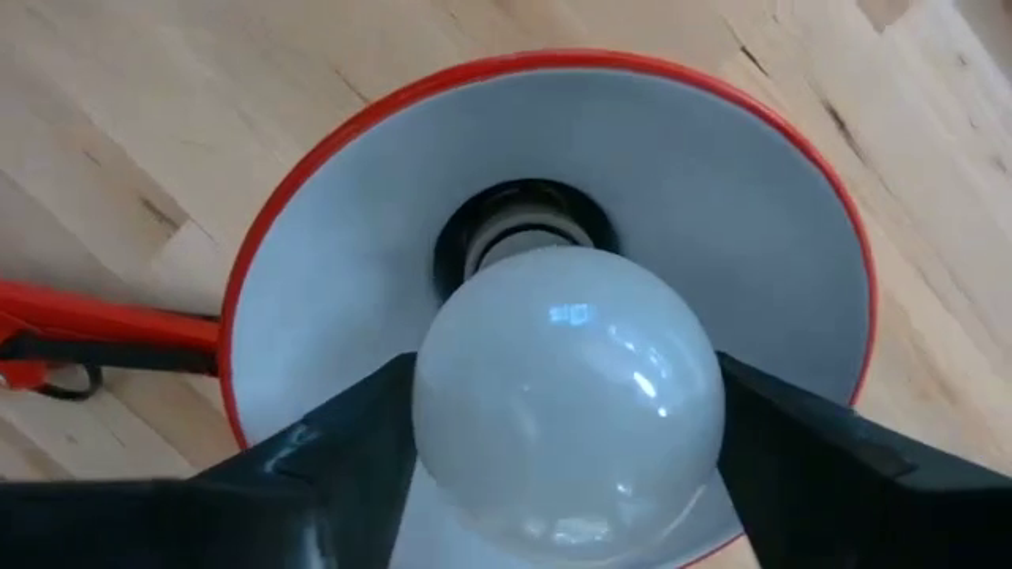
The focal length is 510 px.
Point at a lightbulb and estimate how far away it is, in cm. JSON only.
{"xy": [565, 402], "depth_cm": 8.1}
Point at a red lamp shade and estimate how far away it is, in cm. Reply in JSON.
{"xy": [791, 237], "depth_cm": 10.7}
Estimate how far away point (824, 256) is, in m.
0.105
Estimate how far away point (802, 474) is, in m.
0.072
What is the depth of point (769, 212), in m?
0.105
